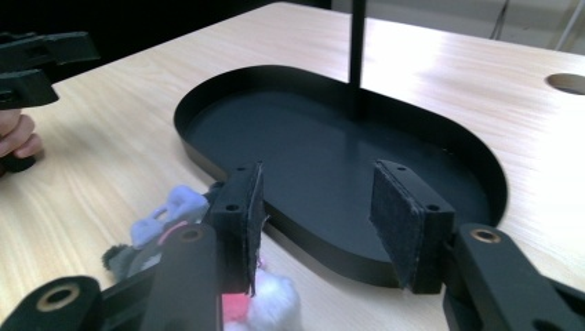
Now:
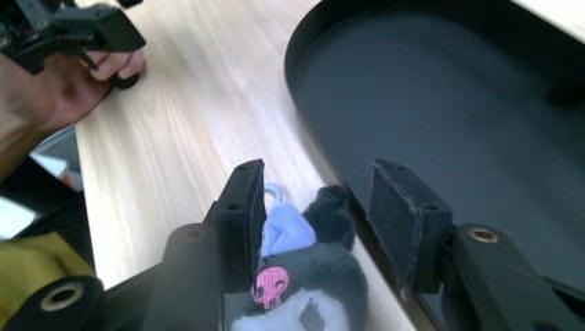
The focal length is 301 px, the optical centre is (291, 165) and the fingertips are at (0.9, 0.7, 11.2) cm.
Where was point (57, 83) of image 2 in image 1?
out of view
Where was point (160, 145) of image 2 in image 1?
[60, 204]
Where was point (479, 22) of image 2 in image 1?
[304, 90]
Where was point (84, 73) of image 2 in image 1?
out of view
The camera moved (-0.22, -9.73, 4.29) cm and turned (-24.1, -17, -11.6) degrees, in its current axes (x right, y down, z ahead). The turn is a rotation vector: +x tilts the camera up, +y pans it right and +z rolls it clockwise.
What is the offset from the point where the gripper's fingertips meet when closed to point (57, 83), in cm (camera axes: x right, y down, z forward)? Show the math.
Same point in image 1: out of view, so can't triangulate
Estimated depth ≈ 24.0 cm
Right of the camera ≈ -18.9 cm
Down from the camera ≈ -6.6 cm
Offset = (right, down, depth) − fingertips = (-18.9, -6.6, 24.0) − (0.9, 0.7, 11.2) = (-19.8, -7.3, 12.8) cm
Between the fingers? no
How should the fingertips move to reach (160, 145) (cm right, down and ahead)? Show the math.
Same point in image 1: (60, 204)
Lens distortion: small
Without the rotation = (60, 204) rotated by (24.1, 17, 11.6) degrees = (179, 43)
Shift in y = 43 − 145 = -102 px
Pixels from centre = 43 − 165 = -122 px
Depth = (focal length × move down − pixels from centre × move ahead) ÷ shift = (301 × (-9.73) − (-122) × 4.29) ÷ (-102) = (-2928.73 − (-523.38)) ÷ (-102) = -2405.35 ÷ (-102) = 23.6 cm
Right of the camera = (x − centre x) × depth ÷ focal length = (160 − 291) × 23.6 ÷ 301 = -10.3 cm
Down from the camera = (y − centre y) × depth ÷ focal length = (145 − 165) × 23.6 ÷ 301 = -1.6 cm
Offset = (right, down, depth) − fingertips = (-10.3, -1.6, 23.6) − (0.9, 0.7, 11.2) = (-11.2, -2.3, 12.4) cm
Between the fingers? no
